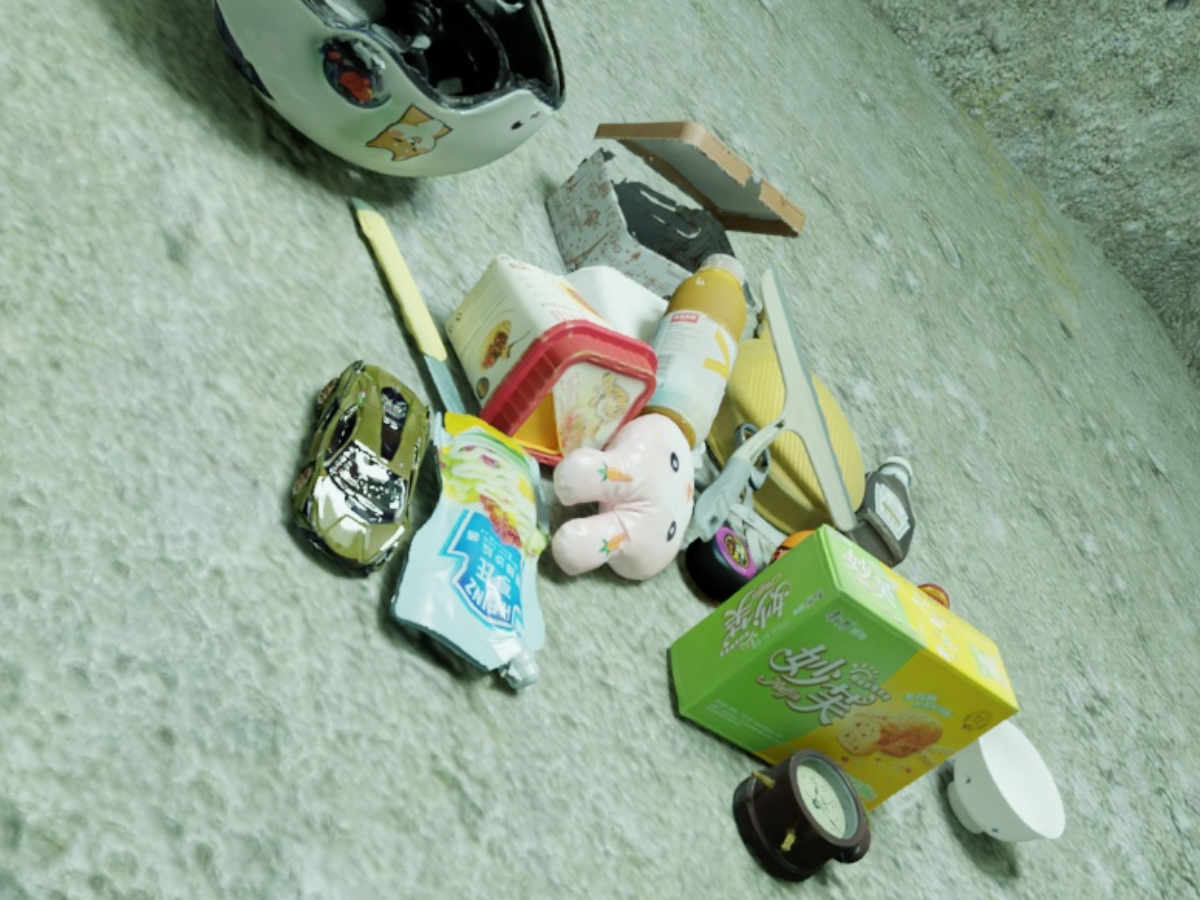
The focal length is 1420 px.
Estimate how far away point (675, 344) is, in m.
1.164
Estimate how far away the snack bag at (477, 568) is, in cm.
89.5
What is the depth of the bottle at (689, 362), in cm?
112.0
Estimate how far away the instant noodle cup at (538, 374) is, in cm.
101.9
